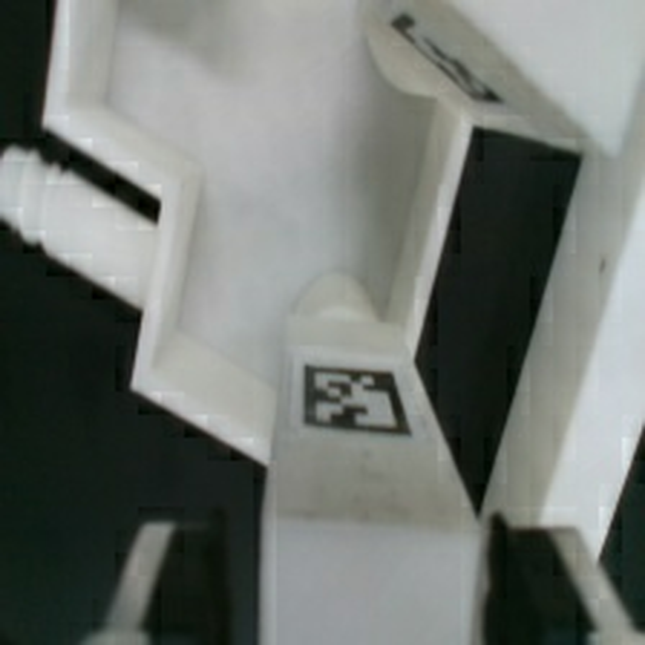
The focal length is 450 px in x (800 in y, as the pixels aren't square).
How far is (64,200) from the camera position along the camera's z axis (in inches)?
4.90

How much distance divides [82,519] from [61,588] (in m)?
0.018

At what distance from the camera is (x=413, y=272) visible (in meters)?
0.125

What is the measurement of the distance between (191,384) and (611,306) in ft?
0.378

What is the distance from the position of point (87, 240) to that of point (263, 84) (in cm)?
5.5

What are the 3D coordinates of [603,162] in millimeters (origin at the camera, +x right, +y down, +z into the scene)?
(80, -25, 133)

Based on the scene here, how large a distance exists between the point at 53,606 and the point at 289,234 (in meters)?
0.116

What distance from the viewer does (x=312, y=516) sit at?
0.062 meters

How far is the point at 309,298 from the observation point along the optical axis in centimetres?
14.4

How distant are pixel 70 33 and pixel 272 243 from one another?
0.061 meters

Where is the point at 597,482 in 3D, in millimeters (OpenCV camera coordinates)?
(77, 26, 129)

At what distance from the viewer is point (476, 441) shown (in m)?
0.158

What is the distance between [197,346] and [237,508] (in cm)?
3.8

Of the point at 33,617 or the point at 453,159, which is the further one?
the point at 33,617

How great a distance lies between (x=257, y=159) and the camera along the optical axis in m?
0.139

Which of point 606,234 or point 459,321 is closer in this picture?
point 606,234

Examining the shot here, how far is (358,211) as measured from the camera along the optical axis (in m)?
0.142

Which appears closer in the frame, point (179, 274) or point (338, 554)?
point (338, 554)

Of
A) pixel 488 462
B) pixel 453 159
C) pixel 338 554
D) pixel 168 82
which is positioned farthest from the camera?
pixel 488 462

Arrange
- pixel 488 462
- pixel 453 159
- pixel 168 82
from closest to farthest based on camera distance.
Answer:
pixel 453 159
pixel 168 82
pixel 488 462

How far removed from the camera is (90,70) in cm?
12.3

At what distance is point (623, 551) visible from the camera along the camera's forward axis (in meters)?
0.167

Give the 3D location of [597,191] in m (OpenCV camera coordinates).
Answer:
(0.079, -0.021, 0.133)
